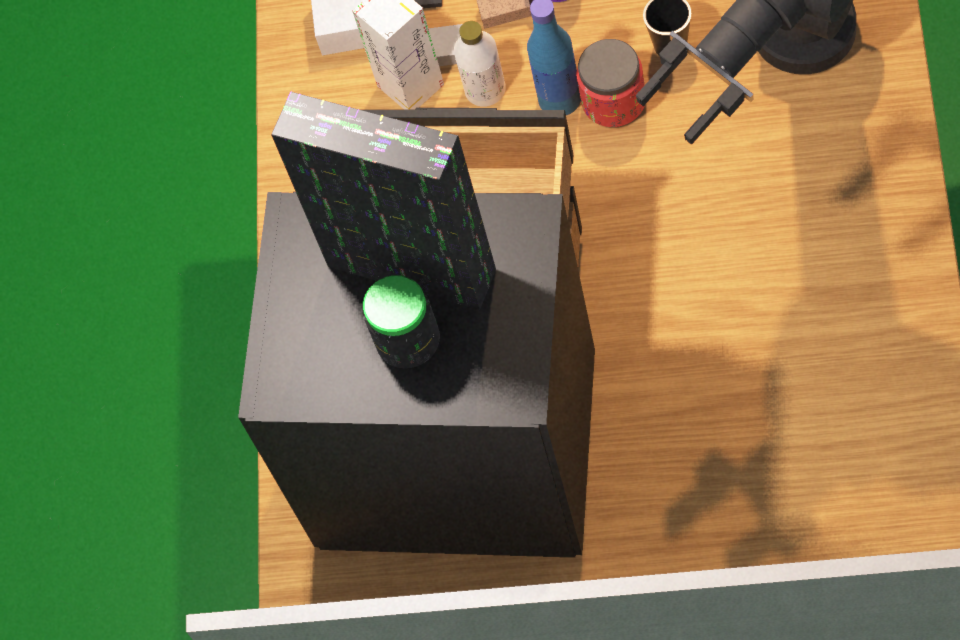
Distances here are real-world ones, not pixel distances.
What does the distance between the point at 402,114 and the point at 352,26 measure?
1.220 ft

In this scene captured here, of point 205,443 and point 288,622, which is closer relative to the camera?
point 288,622

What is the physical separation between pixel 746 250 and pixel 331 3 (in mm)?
686

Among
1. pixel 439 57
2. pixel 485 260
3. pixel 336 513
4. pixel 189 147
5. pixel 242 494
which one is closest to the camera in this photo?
pixel 485 260

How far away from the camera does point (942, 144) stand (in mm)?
3781

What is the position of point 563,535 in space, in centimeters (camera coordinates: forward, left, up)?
(283.7, -10.2, -26.4)

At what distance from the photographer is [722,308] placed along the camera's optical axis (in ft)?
9.934

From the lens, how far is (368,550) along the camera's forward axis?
2.946 m

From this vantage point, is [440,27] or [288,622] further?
[440,27]

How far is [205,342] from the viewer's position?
12.483 ft

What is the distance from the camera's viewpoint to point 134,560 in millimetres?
3659

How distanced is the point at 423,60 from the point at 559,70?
195mm

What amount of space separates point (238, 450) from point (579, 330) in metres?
1.033

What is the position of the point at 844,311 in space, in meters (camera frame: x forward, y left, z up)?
(3.003, -0.472, 0.011)

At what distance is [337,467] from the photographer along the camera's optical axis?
268.2cm

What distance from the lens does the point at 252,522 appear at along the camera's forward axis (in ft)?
12.006

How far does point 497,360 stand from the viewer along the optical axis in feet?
8.405
